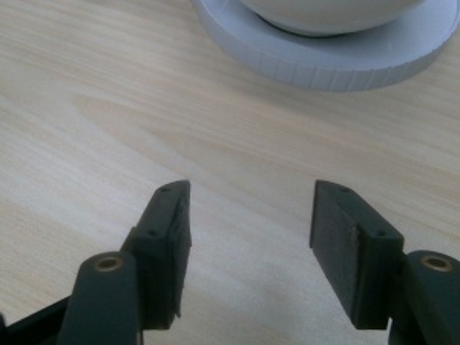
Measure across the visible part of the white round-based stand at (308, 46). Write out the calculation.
Physical size ≈ 12.3 cm
Endpoints: (220, 46), (442, 46)
Apparent size = 442 - 220 = 222 px
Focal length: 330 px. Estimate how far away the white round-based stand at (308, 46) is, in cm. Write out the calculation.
Depth = focal length * physical size / apparent size = 330 * 12.3 / 222 = 18.3 cm
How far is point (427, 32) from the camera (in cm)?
18.6
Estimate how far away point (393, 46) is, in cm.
18.0
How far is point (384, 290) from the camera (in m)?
0.073
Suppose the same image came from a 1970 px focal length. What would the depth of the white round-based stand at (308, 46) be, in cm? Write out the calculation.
Depth = focal length * physical size / apparent size = 1970 * 12.3 / 222 = 109.1 cm
